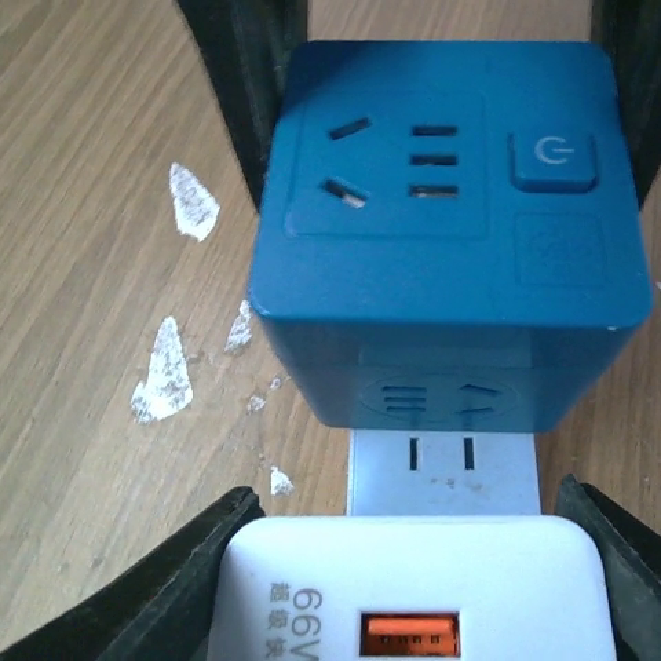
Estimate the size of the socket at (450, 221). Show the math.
Actual size ~ 7.8 cm
Endpoints: (449, 431), (451, 41)
Size in pixels = sqrt((451 - 449)**2 + (431 - 41)**2) = 390 px
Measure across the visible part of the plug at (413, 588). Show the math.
Actual size ~ 4.8 cm
Endpoints: (218, 588), (605, 588)
Size in pixels = 605 - 218 = 387 px
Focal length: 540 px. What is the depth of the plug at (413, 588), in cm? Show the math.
Distance = focal length * actual size / size in pixels = 540 * 4.8 / 387 = 6.7 cm
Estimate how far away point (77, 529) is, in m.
0.15
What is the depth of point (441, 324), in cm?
7.5
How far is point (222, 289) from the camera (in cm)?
17.7
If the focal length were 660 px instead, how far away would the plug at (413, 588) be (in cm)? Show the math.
Distance = focal length * actual size / size in pixels = 660 * 4.8 / 387 = 8.2 cm
